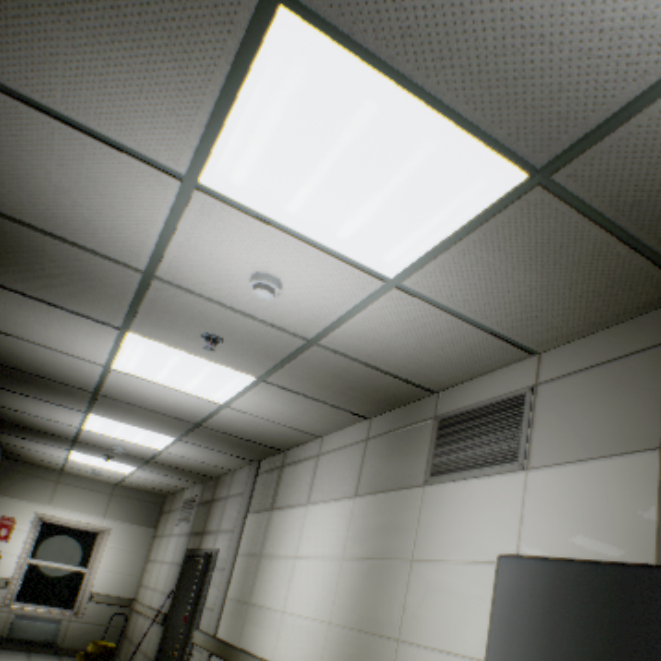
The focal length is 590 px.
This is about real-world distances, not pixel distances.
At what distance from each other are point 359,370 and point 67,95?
2.28 m

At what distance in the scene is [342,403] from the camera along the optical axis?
4.77 meters

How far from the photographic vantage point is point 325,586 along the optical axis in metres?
4.56

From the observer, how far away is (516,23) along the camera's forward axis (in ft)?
5.54

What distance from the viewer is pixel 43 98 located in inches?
97.3

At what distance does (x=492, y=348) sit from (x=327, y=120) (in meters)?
1.69

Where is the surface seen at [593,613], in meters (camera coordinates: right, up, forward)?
(0.92, -0.99, 1.83)

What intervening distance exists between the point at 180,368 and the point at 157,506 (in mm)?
8737

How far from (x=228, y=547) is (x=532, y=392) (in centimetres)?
538

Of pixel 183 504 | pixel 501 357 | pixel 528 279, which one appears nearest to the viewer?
pixel 528 279

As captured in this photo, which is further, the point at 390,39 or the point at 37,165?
the point at 37,165

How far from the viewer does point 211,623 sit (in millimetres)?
6758

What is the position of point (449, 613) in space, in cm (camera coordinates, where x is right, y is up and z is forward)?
(67, -161, 307)

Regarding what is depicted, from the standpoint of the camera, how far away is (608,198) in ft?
6.97

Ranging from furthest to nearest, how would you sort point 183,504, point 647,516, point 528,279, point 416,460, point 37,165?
point 183,504
point 416,460
point 37,165
point 528,279
point 647,516

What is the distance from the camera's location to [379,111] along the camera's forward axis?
81.9 inches

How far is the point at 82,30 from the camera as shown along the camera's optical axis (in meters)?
2.14

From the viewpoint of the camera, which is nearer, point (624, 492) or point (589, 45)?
point (589, 45)

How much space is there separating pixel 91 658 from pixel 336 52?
9380 mm

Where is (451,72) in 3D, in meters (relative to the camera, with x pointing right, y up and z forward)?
(0.38, 0.74, 1.88)

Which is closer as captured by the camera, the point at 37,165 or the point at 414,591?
the point at 37,165

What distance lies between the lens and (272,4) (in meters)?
1.88

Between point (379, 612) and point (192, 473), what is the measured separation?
19.8ft
